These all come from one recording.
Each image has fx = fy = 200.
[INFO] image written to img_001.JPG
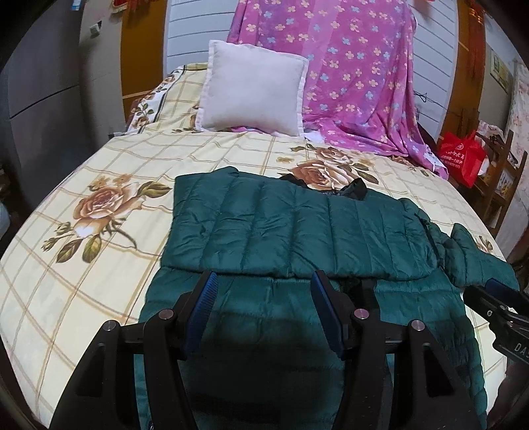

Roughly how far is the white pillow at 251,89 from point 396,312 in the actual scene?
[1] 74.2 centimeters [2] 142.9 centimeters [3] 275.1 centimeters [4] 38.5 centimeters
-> 1
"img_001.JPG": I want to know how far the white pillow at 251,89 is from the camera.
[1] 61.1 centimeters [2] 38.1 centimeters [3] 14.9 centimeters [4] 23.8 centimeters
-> 1
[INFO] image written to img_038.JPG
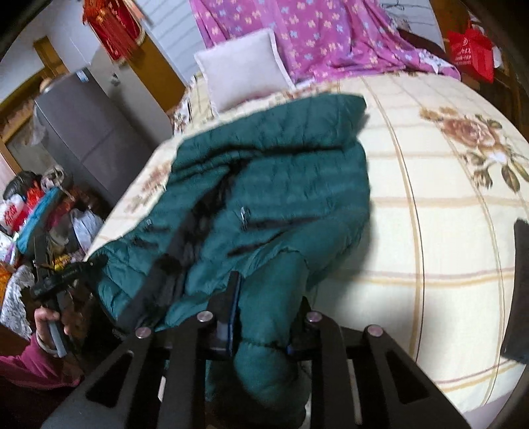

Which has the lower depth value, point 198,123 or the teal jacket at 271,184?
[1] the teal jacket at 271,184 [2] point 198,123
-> 1
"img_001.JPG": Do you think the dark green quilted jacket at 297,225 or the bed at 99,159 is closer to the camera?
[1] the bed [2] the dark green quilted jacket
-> 2
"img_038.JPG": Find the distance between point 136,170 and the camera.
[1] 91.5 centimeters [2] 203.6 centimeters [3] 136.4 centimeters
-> 3
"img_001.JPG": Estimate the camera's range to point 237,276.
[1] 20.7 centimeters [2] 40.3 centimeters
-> 1
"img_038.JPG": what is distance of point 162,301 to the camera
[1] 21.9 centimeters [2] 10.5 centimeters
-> 1
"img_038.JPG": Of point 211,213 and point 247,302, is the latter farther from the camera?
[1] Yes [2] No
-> 2
